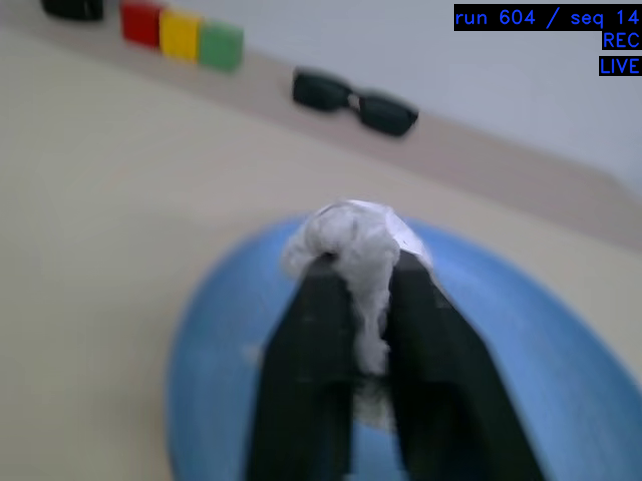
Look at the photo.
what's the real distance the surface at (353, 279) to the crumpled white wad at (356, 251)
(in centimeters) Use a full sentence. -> A string stretched from the surface at (353, 279) to the crumpled white wad at (356, 251) would measure 0.5 cm.
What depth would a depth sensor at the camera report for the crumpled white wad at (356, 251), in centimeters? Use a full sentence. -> The camera is separated from the crumpled white wad at (356, 251) by 7.5 cm.
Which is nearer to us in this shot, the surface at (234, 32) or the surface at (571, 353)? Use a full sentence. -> When the surface at (234, 32) and the surface at (571, 353) are compared by distance to the camera, the closer is the surface at (571, 353).
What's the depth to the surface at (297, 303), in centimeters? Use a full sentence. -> From the viewpoint of this photo, the surface at (297, 303) is 6.6 cm away.
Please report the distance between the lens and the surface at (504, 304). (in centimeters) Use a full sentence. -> The distance from the camera to the surface at (504, 304) is 21.5 cm.
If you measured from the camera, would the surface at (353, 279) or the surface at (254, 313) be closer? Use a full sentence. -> In the comparison between the surface at (353, 279) and the surface at (254, 313), the closer to the camera is the surface at (353, 279).
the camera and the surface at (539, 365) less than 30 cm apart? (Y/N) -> Y
